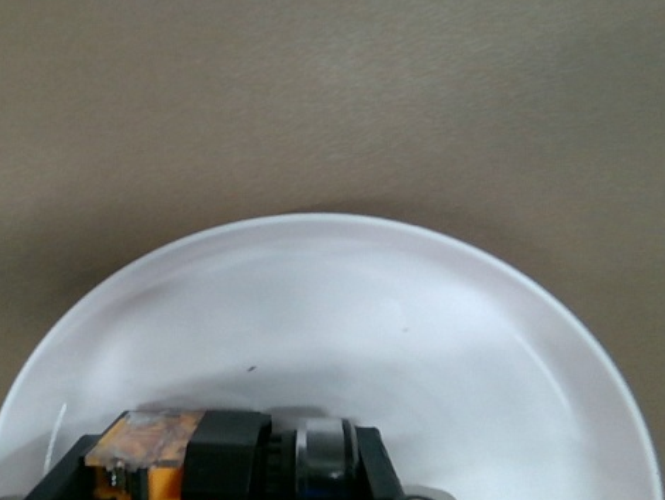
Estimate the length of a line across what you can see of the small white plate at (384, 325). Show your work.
True size ≈ 15.7 cm
Edges: (42, 341), (643, 421)
Size in the image = sqrt((643 - 42)^2 + (421 - 341)^2) = 606 px
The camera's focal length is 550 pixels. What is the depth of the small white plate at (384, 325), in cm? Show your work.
Depth = focal length * true size / size in the image = 550 * 15.7 / 606 = 14.2 cm
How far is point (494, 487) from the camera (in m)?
0.157
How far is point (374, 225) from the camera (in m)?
0.139
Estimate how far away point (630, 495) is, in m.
0.145
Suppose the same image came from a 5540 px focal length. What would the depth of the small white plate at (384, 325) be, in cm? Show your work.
Depth = focal length * true size / size in the image = 5540 * 15.7 / 606 = 143.5 cm
